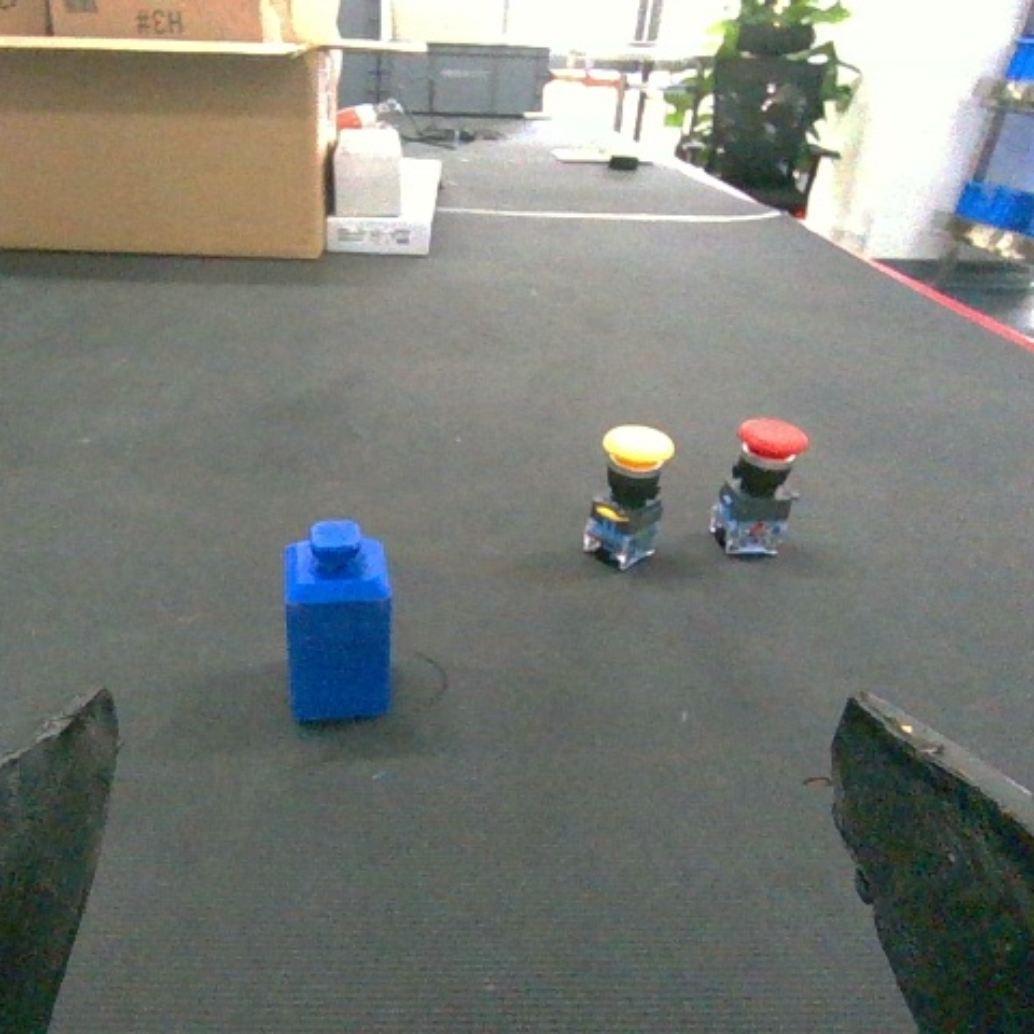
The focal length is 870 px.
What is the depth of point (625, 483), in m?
0.494
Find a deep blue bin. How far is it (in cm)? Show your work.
Position in the image: (339, 597)
Edge pixels: (288, 622), (391, 618)
Apparent span = sqrt((391 - 288)^2 + (622 - 618)^2) = 103 px
Real span: about 4.4 cm
Distance = focal length * real span / apparent span = 870 * 4.4 / 103 = 37.2 cm
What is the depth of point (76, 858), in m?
0.090
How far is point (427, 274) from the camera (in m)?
1.092
